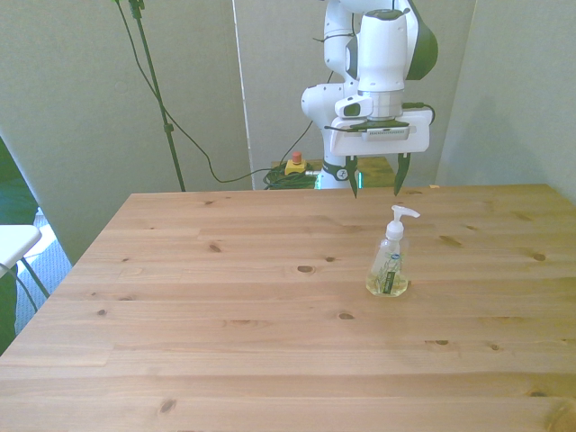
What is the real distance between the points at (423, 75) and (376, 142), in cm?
16.8
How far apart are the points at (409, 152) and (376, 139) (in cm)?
7.7
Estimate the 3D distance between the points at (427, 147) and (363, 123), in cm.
14.1
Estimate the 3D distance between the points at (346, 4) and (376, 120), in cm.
33.7
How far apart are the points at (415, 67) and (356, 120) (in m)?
0.16
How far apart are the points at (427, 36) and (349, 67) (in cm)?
15.9
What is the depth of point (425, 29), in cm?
69.7
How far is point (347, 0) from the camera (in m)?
0.81
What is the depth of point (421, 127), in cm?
69.3
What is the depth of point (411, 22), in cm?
72.8
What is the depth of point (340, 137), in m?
0.71
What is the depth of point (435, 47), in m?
0.69
